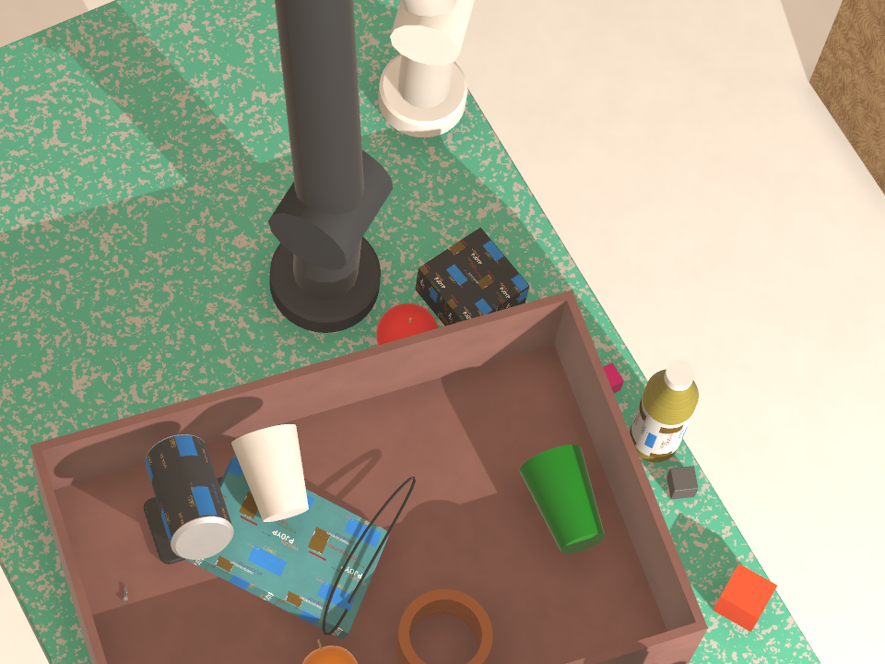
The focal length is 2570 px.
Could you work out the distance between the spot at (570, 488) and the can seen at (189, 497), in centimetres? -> 41
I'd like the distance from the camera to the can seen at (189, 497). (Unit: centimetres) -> 262
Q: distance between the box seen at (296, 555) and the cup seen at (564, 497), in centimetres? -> 29
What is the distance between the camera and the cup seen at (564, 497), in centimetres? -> 273
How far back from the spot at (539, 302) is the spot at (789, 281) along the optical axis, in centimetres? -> 114
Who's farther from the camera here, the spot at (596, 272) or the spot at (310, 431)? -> spot at (596, 272)
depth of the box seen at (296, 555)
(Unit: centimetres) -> 269
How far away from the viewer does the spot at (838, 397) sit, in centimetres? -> 383
